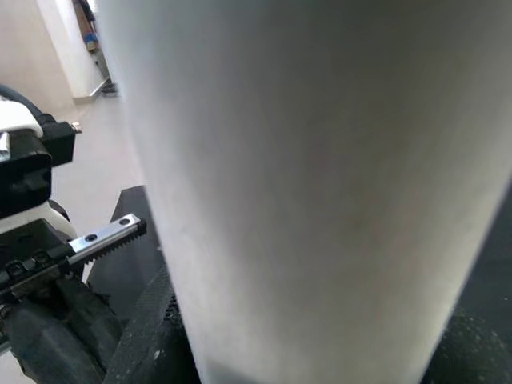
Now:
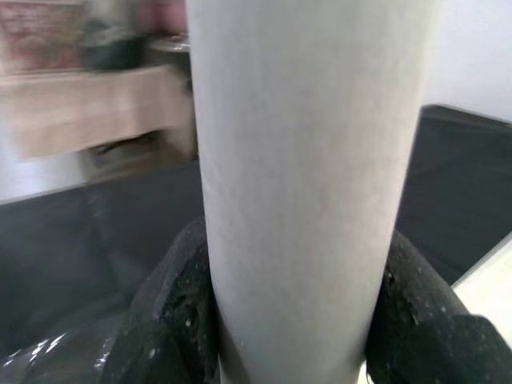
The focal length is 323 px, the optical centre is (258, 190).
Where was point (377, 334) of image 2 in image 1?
out of view
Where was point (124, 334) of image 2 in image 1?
on the gripper
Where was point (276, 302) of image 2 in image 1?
out of view
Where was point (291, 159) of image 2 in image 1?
out of view
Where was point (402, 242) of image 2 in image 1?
on the gripper
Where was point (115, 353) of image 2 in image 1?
on the gripper
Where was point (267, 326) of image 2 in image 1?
out of view
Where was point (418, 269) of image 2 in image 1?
on the gripper
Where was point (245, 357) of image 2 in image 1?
out of view
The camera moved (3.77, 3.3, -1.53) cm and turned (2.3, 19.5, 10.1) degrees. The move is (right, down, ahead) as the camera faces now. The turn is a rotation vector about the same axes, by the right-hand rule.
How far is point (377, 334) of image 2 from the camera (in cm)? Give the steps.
In image 1: out of view, so can't triangulate
Depth ~ 6.5 cm
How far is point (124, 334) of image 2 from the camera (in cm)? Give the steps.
In image 1: it moves with the camera, so can't triangulate
Depth ~ 5.7 cm
